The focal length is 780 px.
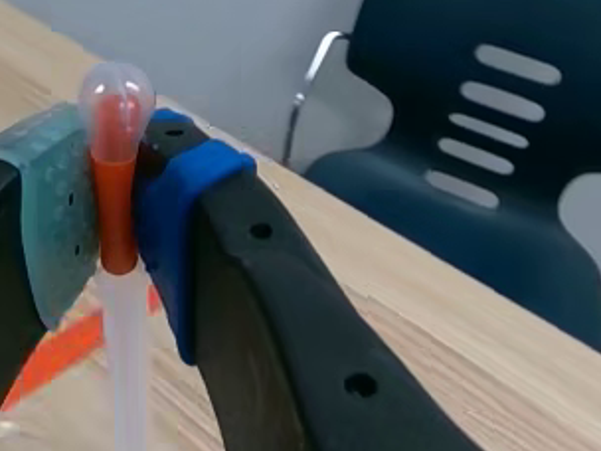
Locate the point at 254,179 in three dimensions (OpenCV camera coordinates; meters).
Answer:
(-0.006, -0.006, 0.099)

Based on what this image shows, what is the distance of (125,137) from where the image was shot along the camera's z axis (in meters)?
0.108

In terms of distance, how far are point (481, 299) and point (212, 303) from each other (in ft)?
1.413

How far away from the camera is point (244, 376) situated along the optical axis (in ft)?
0.274

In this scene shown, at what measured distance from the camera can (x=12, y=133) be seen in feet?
0.332

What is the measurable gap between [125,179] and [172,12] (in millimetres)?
1056

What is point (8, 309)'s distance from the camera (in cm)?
9.4

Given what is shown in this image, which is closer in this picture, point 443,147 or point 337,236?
point 337,236

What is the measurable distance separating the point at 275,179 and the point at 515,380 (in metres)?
0.201

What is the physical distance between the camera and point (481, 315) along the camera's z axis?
494 millimetres

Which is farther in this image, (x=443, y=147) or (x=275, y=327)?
(x=443, y=147)

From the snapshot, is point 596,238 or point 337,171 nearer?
point 337,171

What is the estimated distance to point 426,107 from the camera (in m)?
1.107

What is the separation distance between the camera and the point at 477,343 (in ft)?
1.555

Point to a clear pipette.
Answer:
(129, 414)

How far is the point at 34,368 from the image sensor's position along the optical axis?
359mm

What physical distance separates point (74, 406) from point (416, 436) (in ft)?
1.035

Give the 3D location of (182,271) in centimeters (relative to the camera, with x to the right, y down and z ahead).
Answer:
(-1.5, 0.6, 10.2)
